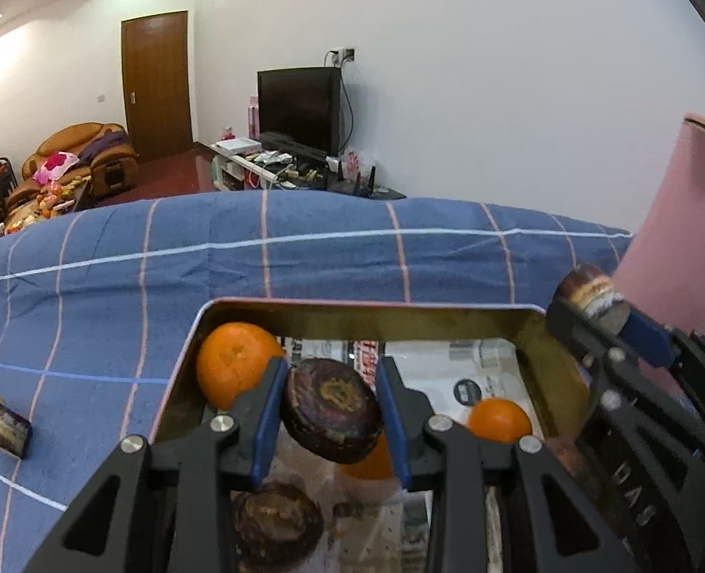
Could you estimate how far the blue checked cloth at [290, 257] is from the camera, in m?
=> 0.193 metres
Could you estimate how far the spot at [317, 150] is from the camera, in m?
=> 1.416 metres
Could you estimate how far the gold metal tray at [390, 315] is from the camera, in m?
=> 0.163 metres
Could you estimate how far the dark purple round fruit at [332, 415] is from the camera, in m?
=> 0.090 metres
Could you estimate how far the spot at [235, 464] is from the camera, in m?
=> 0.063 metres
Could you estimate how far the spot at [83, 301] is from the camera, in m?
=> 0.163 metres
